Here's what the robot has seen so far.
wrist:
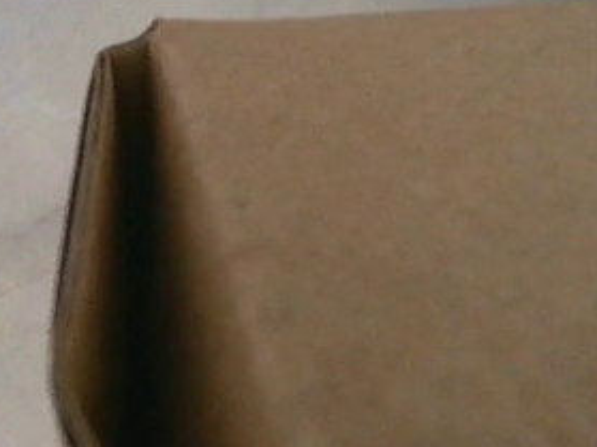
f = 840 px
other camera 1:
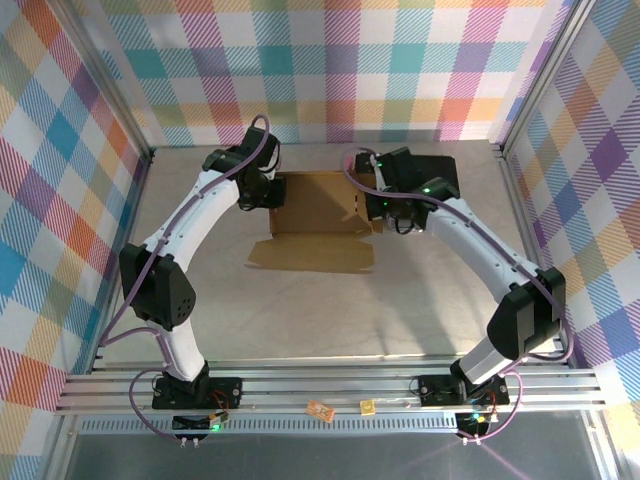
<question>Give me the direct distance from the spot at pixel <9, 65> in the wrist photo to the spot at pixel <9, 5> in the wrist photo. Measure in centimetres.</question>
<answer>1.9</answer>
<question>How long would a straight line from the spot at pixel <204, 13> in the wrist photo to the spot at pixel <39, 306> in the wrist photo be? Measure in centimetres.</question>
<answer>11.1</answer>
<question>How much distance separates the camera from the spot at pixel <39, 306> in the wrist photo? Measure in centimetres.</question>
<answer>26.2</answer>
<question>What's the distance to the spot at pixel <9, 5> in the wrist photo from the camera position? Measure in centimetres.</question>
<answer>25.9</answer>
